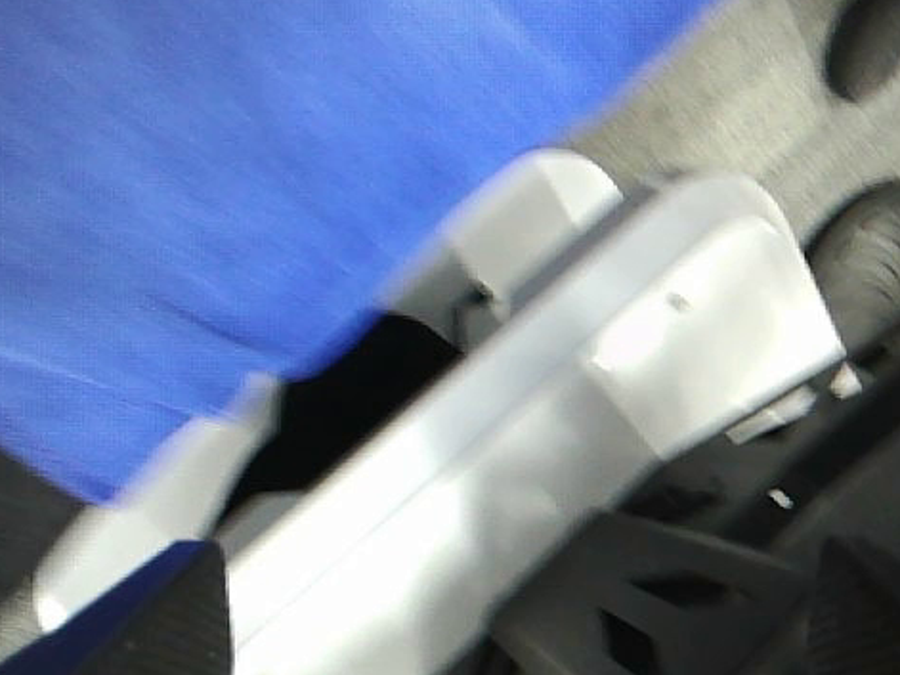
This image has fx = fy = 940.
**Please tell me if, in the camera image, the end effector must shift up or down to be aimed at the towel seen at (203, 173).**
Up

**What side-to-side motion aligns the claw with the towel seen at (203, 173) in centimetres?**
Left by 6.7 centimeters

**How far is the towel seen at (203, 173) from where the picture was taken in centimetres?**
Approx. 20.5 centimeters

